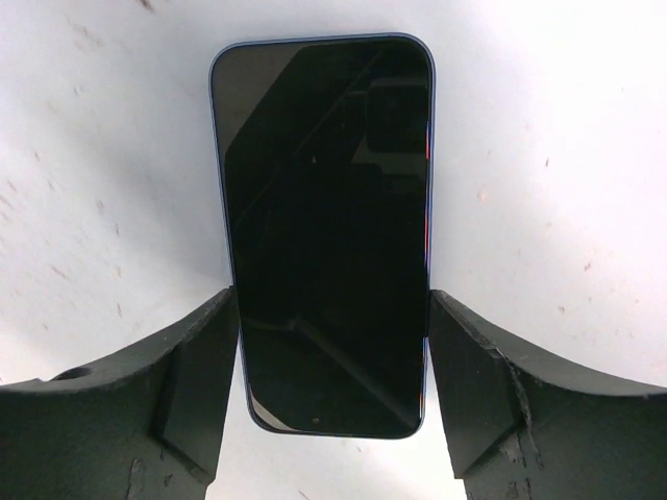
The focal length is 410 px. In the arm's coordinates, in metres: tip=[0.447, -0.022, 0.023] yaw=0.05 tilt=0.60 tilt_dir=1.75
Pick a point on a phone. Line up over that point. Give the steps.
Phone: pixel (323, 120)
Spot straight below the gripper: (335, 296)
Offset right in the picture: about -0.003 m
Offset up in the picture: about 0.062 m
Picture right, in the arm's axes = (cos(yaw), sin(yaw)) = (cos(0.05), sin(0.05)) = (0.999, 0.050)
Picture up, in the arm's axes = (-sin(yaw), cos(yaw)) = (-0.050, 0.999)
Move = offset right * picture right + offset up * picture up = -0.003 * (0.999, 0.050) + 0.062 * (-0.050, 0.999) = (-0.006, 0.062) m
Target = tip + move = (0.447, -0.022) + (-0.006, 0.062) = (0.441, 0.040) m
Length of the move = sqrt((-0.006)^2 + 0.062^2) = 0.062 m
Lined up already (within 0.02 m)? 0.062 >= 0.02, so no
